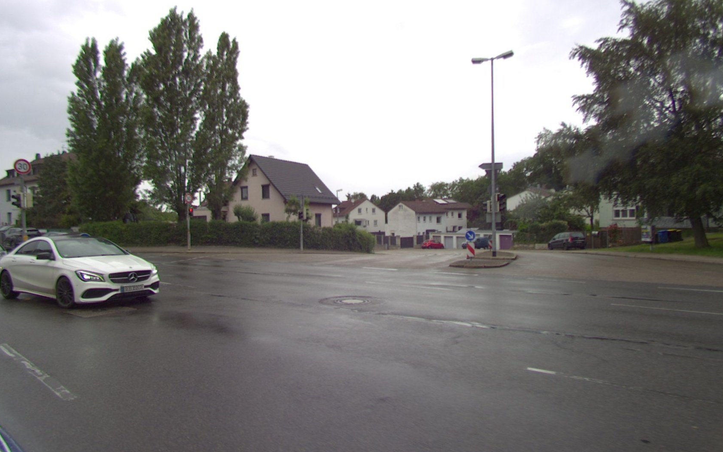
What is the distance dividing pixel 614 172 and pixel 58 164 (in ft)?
146

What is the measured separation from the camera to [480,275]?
14.4 meters

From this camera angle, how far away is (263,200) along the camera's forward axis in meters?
42.8

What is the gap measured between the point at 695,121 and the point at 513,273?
19371 mm

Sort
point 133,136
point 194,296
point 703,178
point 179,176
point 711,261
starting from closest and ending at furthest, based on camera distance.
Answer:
point 194,296
point 711,261
point 703,178
point 179,176
point 133,136

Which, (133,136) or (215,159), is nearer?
(215,159)

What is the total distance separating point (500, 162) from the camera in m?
23.0

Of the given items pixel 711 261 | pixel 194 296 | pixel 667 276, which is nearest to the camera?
pixel 194 296

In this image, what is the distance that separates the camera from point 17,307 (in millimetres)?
8473

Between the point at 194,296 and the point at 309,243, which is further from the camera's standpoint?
the point at 309,243

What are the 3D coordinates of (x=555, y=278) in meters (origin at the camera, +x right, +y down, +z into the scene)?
(5.86, 1.55, 13.25)

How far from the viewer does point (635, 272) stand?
1526cm

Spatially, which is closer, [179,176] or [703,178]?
[703,178]

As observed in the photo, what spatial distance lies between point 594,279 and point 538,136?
19011mm

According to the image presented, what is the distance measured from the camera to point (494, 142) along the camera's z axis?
22.9 meters

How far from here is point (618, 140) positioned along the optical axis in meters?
28.1

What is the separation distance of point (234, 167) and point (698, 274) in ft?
85.1

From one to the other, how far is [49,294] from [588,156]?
30311 millimetres

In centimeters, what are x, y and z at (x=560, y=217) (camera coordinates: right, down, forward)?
(2177, -91, 4795)

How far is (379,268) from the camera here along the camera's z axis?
54.2ft

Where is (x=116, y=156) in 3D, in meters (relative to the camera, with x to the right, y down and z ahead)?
(-18.81, -5.15, 31.83)

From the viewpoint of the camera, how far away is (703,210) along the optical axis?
81.0ft

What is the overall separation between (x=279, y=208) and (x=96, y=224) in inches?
620
